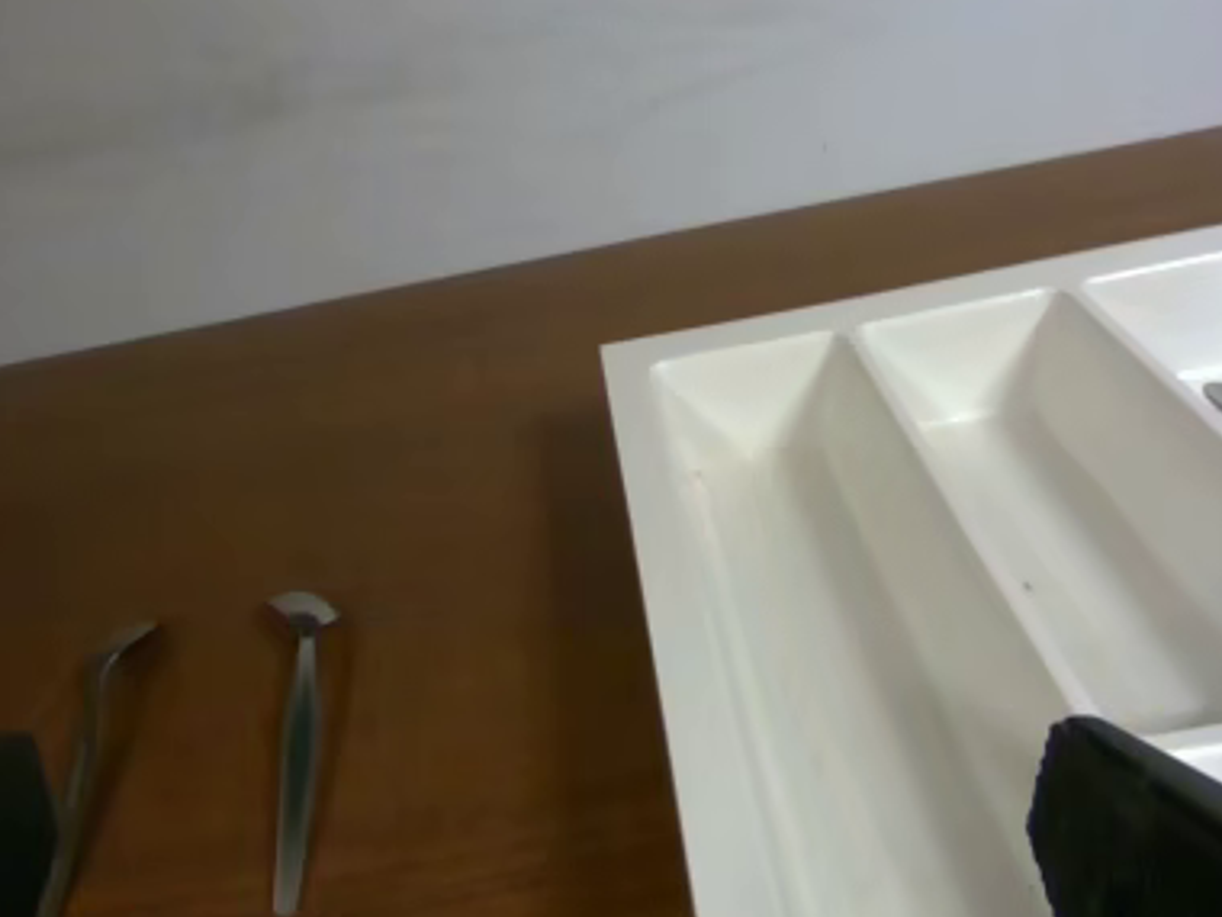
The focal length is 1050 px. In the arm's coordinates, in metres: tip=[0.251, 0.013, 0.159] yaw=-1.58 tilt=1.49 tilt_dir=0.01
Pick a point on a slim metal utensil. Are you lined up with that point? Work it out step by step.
Slim metal utensil: at (307, 612)
Where the gripper would land if it went straight down: below the picture
Error right in the picture ≈ -0.125 m
Error up in the picture ≈ 0.230 m
Picture right, in the arm's axes = (cos(yaw), sin(yaw)) = (cos(-1.58), sin(-1.58)) = (-0.009, -1.000)
Picture up, in the arm's axes = (-sin(yaw), cos(yaw)) = (1.000, -0.009)
Move = error right × picture right + error up × picture up = -0.125 × (-0.009, -1.000) + 0.230 × (1.000, -0.009) = (0.231, 0.123) m
New position = tip + move = (0.251, 0.013) + (0.231, 0.123) = (0.482, 0.136) m
Length of the move = √(0.231² + 0.123²) = 0.262 m
Lined up (within 0.02 m)? 0.262 ≥ 0.02, so no
